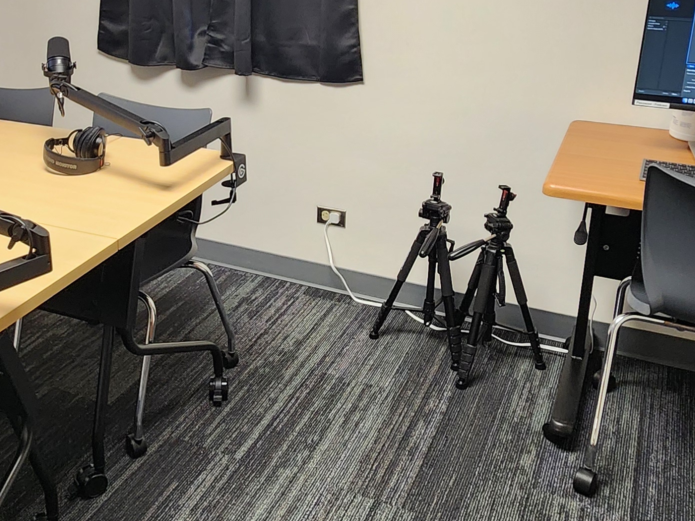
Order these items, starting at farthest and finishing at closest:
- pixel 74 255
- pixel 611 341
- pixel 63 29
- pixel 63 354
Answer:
pixel 63 29, pixel 63 354, pixel 611 341, pixel 74 255

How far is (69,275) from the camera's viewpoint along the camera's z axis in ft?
5.45

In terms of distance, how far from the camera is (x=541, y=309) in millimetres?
3129

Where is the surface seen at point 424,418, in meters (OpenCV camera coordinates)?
(0.22, 0.49, 2.66)

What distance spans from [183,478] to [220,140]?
98 centimetres

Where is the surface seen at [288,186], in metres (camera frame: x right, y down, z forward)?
(-0.26, -0.32, 3.33)

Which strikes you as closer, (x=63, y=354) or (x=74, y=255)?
(x=74, y=255)

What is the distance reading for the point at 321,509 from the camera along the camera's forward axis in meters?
2.26

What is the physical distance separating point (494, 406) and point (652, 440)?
459mm

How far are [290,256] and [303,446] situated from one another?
3.68 ft

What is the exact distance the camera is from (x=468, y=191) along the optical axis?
3.05m

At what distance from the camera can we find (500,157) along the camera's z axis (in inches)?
116

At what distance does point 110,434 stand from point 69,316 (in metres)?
0.40

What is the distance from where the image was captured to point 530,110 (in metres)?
2.85

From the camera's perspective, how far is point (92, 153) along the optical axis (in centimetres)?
219

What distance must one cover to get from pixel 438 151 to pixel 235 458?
4.42ft

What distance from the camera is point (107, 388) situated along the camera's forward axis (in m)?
2.26

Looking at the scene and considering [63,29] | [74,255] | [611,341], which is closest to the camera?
[74,255]

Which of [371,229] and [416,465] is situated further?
[371,229]

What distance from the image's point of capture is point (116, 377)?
107 inches

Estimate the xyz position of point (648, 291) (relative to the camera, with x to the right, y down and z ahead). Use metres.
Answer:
(0.77, 0.07, 2.25)

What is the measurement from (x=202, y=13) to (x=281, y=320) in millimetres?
1259

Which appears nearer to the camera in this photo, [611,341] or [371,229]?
[611,341]
